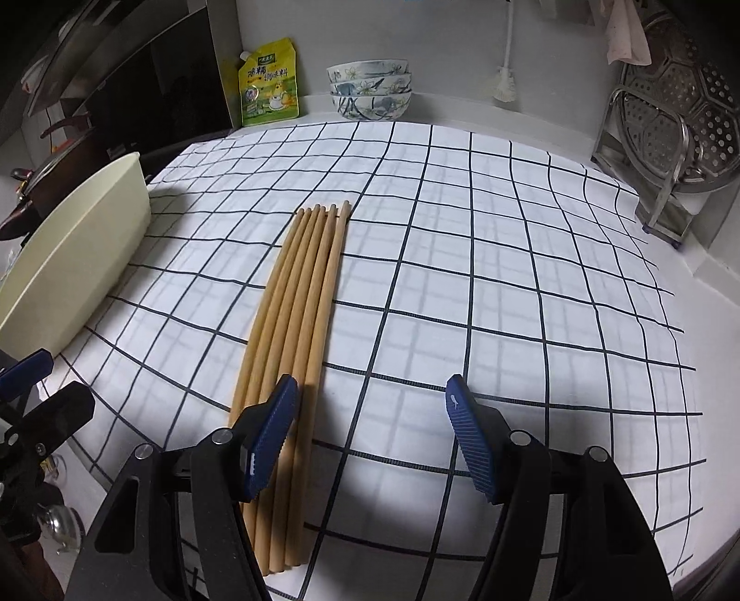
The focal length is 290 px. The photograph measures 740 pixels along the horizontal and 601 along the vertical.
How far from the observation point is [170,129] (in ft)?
1.349

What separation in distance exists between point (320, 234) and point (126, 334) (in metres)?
0.167

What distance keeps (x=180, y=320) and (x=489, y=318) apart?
0.194m

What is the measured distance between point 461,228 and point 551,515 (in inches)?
7.66

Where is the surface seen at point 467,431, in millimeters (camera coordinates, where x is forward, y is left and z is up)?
(89, -33, -40)

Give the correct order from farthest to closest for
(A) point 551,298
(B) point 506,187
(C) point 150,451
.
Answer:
(B) point 506,187, (A) point 551,298, (C) point 150,451

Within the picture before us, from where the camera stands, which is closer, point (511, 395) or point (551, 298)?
point (511, 395)

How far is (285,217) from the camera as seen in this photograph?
215 mm

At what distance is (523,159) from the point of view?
0.250 meters

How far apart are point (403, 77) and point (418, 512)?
43.3 cm

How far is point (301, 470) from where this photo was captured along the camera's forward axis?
10.7 cm

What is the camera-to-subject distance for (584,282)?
165 millimetres

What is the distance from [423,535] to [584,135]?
57.6 cm

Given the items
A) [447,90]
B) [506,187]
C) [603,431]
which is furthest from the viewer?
[447,90]

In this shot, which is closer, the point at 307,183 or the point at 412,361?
the point at 412,361

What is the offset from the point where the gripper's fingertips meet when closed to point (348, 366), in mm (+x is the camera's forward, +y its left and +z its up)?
(10, 13, 11)

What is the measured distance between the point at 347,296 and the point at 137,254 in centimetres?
23.2

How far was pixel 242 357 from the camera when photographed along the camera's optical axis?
14.3 cm

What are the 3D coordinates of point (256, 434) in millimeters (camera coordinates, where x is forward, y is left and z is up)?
(77, 35, -36)

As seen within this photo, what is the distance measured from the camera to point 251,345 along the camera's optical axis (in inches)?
5.63

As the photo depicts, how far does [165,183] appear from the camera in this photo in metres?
0.299

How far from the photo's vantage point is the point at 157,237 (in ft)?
0.723

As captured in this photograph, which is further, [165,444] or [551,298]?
[551,298]

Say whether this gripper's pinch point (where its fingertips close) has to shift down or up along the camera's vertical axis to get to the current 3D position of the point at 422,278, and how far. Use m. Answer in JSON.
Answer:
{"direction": "up", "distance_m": 0.059}

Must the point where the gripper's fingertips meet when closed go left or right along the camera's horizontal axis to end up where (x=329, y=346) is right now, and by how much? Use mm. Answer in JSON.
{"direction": "left", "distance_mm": 23}

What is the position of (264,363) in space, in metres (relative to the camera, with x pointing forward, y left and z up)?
(0.137, 0.055, -0.024)

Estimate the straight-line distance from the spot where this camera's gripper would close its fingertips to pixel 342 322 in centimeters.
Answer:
4.5
